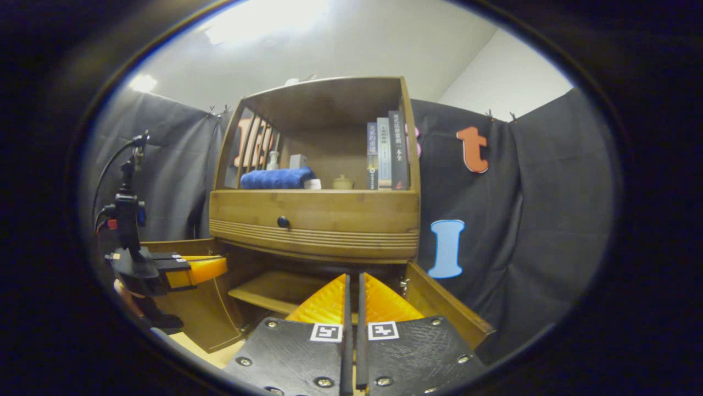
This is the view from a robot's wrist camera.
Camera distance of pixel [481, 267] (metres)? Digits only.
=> 0.631
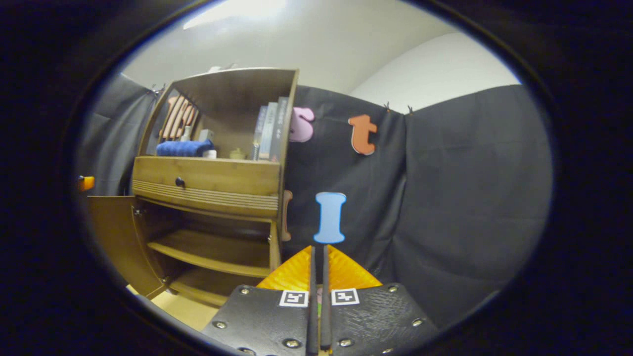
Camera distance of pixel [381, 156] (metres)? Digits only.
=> 0.869
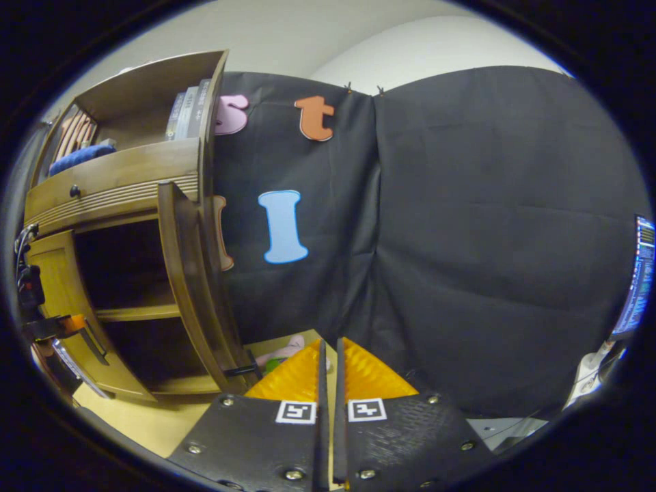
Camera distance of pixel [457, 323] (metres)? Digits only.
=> 0.668
